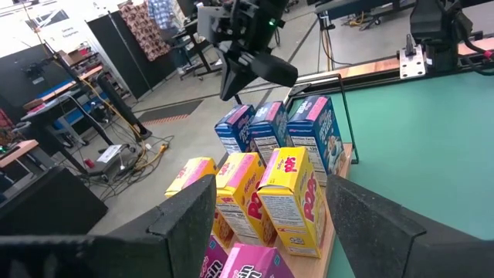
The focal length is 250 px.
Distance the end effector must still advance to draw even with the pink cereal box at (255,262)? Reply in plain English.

Measured along the approach axis, the fingertips are short of the pink cereal box at (255,262) by 5.5 cm.

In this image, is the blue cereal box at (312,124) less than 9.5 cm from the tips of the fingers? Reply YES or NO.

NO

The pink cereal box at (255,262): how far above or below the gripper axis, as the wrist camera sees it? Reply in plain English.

To bring the jaws onto the pink cereal box at (255,262) vertically in the wrist view, the gripper should travel 10.0 cm down.

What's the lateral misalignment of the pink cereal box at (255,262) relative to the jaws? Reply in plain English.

With respect to the gripper tips, the lateral displacement of the pink cereal box at (255,262) is 0.6 cm to the left.

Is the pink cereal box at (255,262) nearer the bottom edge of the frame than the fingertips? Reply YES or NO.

YES.

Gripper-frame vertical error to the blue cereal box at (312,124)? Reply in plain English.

The up/down offset of the blue cereal box at (312,124) from the tool axis, in the gripper's frame, is 3.5 cm down.

